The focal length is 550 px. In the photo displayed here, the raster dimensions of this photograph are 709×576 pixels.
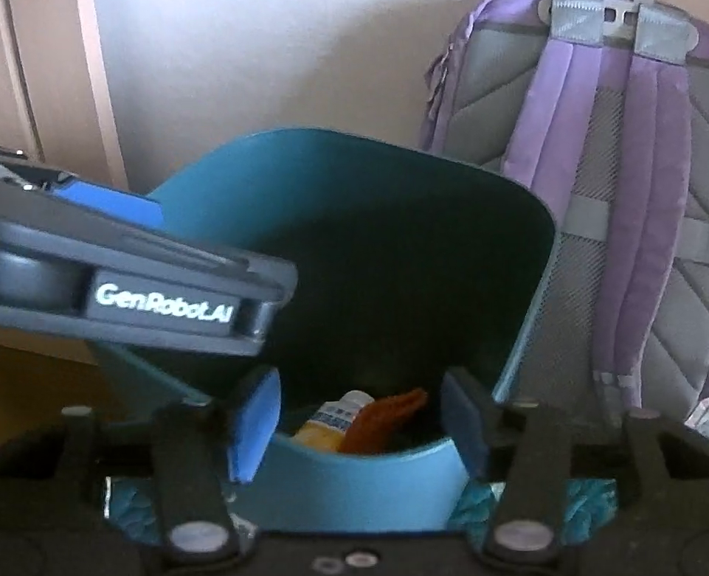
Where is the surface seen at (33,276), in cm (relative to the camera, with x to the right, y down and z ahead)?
(-5.8, -0.1, 8.7)

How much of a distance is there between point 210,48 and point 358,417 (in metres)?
0.519

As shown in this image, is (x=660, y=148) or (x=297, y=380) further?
(x=297, y=380)

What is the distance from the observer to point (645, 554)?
5.1cm

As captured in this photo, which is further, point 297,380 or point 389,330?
point 297,380

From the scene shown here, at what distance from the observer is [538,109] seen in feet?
1.415

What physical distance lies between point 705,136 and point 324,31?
43.9 centimetres

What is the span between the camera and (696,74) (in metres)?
0.391

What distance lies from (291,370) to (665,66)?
0.442m

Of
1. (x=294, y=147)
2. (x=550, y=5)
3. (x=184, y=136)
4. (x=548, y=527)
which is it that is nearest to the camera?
(x=548, y=527)

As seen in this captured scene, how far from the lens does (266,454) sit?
7.55 inches

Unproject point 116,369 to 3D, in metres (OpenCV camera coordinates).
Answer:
(-0.109, 0.038, 0.234)

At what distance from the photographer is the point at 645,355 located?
44.3cm

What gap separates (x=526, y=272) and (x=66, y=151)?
701mm

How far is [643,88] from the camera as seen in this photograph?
40.6 cm

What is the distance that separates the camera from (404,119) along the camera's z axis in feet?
2.103

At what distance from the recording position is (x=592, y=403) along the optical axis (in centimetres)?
48.6

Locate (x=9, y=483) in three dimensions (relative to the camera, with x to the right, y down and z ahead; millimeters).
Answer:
(-48, 28, 63)

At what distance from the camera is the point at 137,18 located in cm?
67.3

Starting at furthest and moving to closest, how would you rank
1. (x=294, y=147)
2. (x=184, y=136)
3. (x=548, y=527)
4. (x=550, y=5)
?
(x=184, y=136)
(x=550, y=5)
(x=294, y=147)
(x=548, y=527)

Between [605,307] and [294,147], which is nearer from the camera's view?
[294,147]

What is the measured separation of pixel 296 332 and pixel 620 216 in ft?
0.994

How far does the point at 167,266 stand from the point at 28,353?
1.216 m
